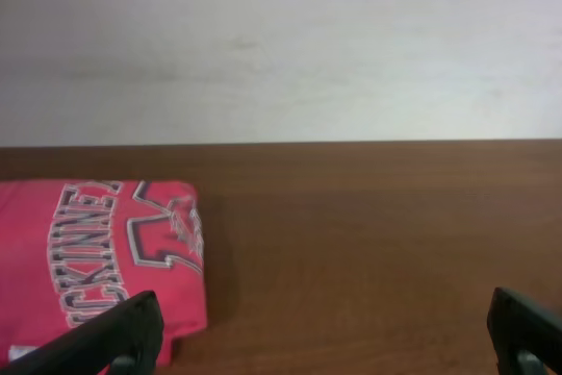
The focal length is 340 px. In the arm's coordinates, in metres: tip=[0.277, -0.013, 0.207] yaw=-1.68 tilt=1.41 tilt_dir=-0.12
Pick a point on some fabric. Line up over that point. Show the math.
Fabric: pixel (99, 239)
Spot straight below the gripper: below the image
Gap right in the image ≈ -0.193 m
Gap up in the image ≈ 0.156 m
Image right, in the arm's axes = (cos(yaw), sin(yaw)) = (cos(-1.68), sin(-1.68)) = (-0.109, -0.994)
Image up, in the arm's axes = (-sin(yaw), cos(yaw)) = (0.994, -0.109)
Move = gap right · image right + gap up · image up = -0.193 · (-0.109, -0.994) + 0.156 · (0.994, -0.109) = (0.176, 0.175) m
Goal = tip + move = (0.277, -0.013) + (0.176, 0.175) = (0.453, 0.162) m
Length of the move = √(0.176² + 0.175²) = 0.248 m
Already lined up (within 0.02 m)? 0.248 ≥ 0.02, so no
